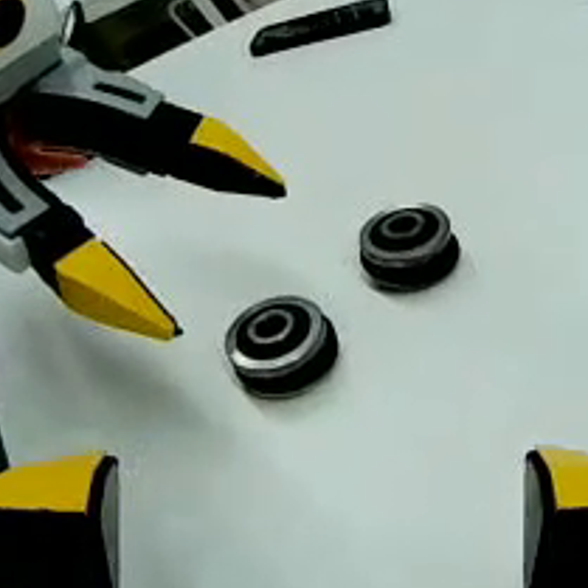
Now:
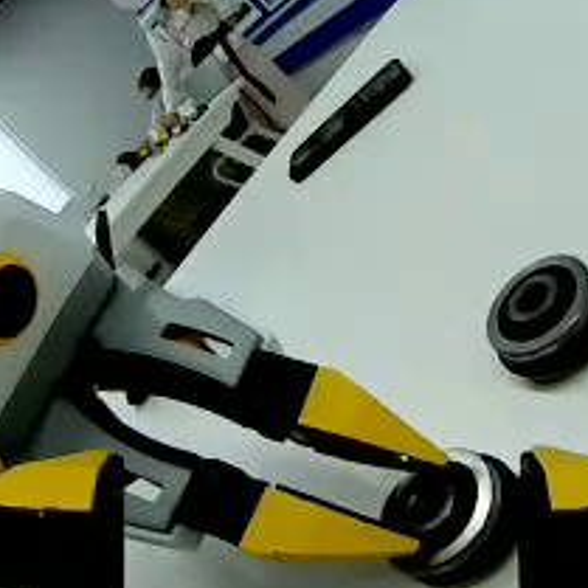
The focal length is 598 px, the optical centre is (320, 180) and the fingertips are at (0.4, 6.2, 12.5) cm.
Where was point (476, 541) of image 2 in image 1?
[291, 366]
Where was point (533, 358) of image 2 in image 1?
[384, 264]
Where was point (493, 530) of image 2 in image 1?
[306, 364]
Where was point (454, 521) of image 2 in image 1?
[281, 345]
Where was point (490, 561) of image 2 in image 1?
[295, 384]
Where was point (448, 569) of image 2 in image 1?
[259, 376]
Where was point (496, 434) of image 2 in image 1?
[334, 304]
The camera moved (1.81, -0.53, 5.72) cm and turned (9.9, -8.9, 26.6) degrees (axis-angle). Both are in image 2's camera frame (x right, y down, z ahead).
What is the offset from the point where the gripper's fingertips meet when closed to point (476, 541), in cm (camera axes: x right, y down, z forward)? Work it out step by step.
In image 1: (291, 366)
Lens distortion: too large to triangulate
Depth by eye ≈ 13.4 cm
Right of the camera ≈ 4.1 cm
Down from the camera ≈ 9.6 cm
From the fingertips = (right, down, depth) − fingertips = (4.1, 9.6, 13.4) − (0.4, 6.2, 12.5) = (3.7, 3.4, 0.9) cm
Between the fingers? no
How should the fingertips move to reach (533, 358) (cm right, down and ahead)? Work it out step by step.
In image 1: (384, 264)
Lens distortion: too large to triangulate
Depth by eye ≈ 17.3 cm
Right of the camera ≈ 6.6 cm
Down from the camera ≈ 5.6 cm
From the fingertips = (right, down, depth) − fingertips = (6.6, 5.6, 17.3) − (0.4, 6.2, 12.5) = (6.2, -0.6, 4.8) cm
Between the fingers? no
